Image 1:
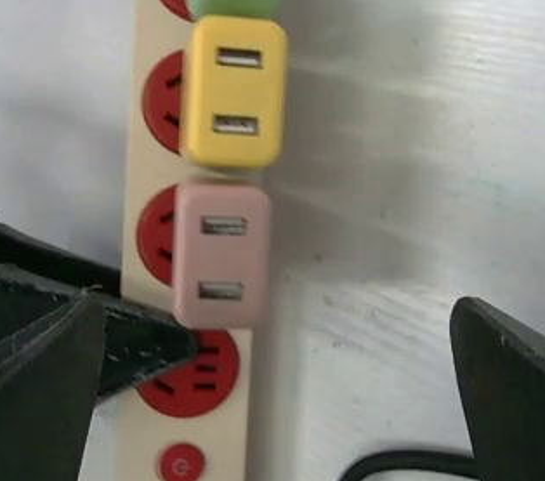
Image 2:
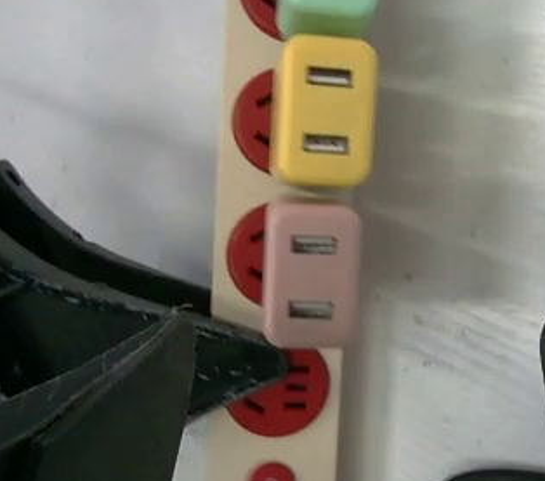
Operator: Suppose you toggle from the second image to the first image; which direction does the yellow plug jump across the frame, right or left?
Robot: left
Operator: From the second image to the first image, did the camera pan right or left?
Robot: right
